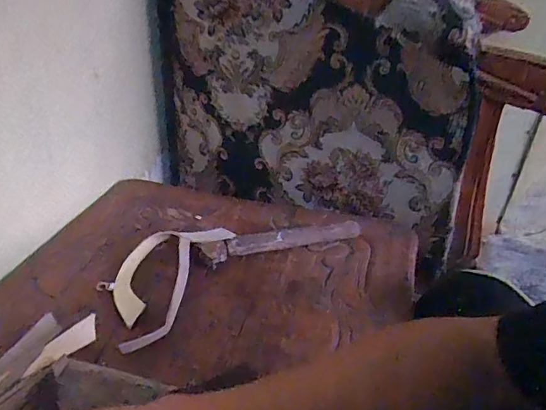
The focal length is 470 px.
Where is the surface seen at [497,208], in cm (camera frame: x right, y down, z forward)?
(66.6, 1.0, 141.9)

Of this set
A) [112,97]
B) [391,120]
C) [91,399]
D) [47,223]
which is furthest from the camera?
[112,97]

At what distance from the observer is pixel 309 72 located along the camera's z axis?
0.64 m

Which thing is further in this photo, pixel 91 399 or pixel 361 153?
pixel 361 153

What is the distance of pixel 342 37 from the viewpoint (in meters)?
0.60

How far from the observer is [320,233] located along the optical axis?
622 millimetres

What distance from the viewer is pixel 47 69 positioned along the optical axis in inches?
22.42

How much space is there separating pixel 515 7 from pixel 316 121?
0.74 meters

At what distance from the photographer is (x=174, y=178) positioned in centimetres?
90.0

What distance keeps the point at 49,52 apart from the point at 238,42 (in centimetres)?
24.5

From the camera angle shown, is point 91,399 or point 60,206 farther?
point 60,206

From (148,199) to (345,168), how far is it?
0.966 feet

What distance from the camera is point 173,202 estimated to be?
695 mm

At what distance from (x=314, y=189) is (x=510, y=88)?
0.29m

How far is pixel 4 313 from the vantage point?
18.97 inches

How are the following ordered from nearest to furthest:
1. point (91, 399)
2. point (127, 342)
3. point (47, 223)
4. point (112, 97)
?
point (91, 399), point (127, 342), point (47, 223), point (112, 97)

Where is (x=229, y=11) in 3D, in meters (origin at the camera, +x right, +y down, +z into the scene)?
(-0.060, -0.268, 0.651)

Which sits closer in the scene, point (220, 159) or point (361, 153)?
point (361, 153)

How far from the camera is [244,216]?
2.218ft

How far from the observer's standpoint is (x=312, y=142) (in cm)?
69.0

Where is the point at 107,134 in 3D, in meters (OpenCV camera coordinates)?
(-0.255, -0.109, 0.722)

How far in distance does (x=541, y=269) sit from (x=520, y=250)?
88 millimetres

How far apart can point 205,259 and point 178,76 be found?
35.5 centimetres
